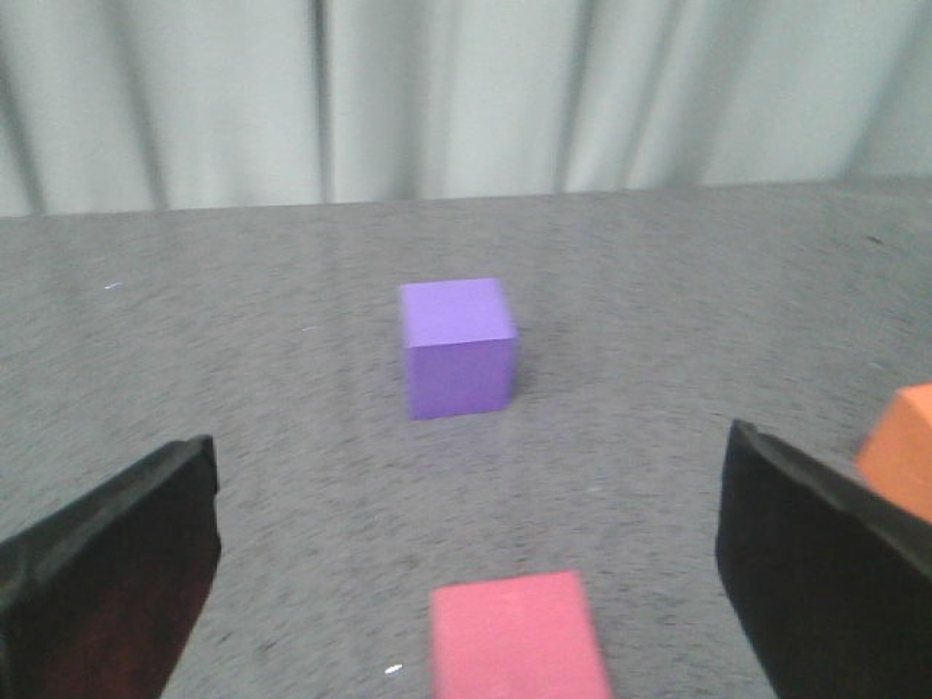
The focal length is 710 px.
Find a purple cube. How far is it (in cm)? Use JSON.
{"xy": [460, 335], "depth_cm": 40.7}
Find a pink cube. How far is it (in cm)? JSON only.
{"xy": [513, 640], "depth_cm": 26.9}
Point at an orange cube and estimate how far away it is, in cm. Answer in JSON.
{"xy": [894, 459], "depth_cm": 38.1}
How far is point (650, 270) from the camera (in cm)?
56.9
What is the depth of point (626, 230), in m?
0.614
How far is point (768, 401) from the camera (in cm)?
45.8
